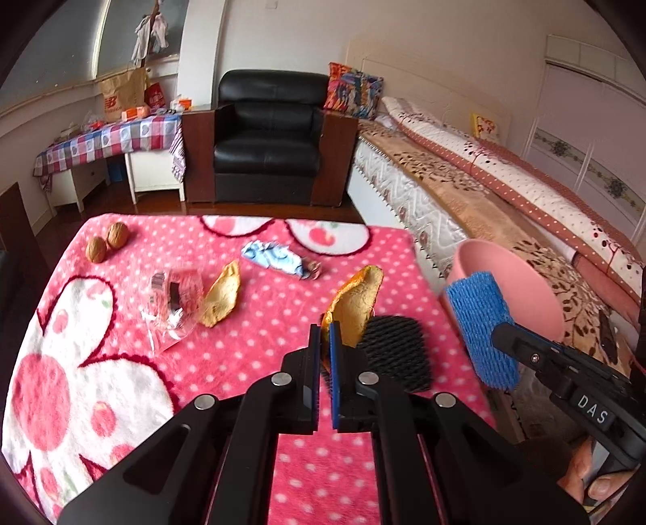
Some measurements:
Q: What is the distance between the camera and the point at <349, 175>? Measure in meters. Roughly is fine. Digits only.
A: 1.37
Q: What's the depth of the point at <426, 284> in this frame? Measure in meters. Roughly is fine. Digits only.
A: 0.29
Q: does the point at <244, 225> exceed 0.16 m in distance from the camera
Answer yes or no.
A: Yes.
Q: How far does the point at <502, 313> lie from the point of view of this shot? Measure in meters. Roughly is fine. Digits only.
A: 0.14
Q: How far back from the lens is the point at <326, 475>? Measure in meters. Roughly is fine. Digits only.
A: 0.13
